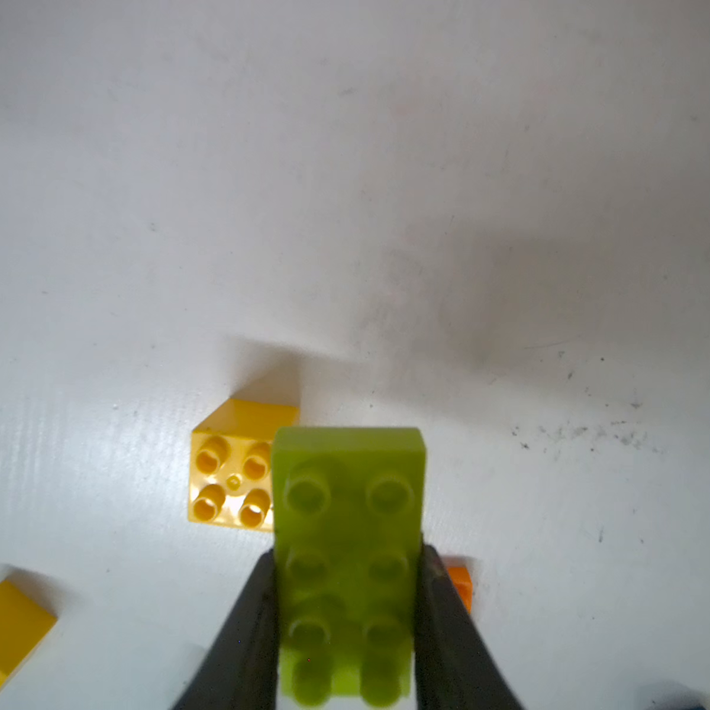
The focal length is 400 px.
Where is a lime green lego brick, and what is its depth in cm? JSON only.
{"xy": [348, 486], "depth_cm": 8.2}
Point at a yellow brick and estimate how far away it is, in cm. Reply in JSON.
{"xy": [229, 469], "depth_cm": 13.6}
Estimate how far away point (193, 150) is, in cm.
15.9
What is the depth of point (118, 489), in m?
0.179
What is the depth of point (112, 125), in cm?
15.8
